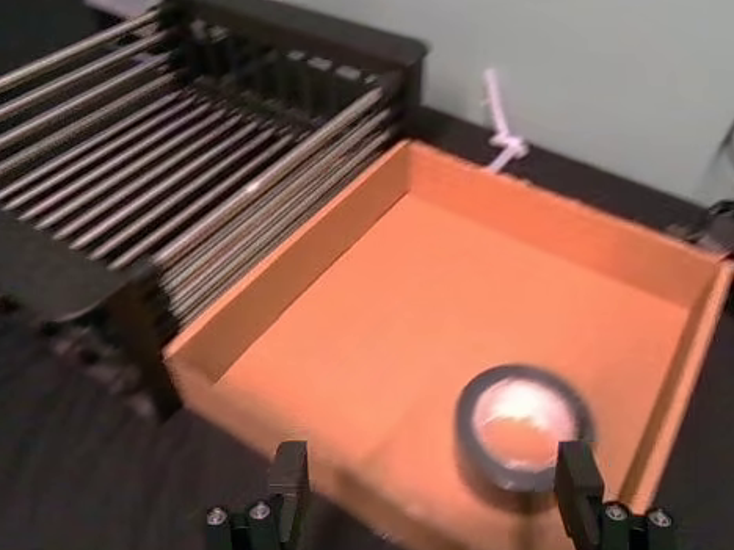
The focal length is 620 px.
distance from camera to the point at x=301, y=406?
About 29.5 centimetres
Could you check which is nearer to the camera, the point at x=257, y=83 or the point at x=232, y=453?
The point at x=232, y=453
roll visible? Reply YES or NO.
YES
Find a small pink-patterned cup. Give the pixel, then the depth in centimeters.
Not in frame
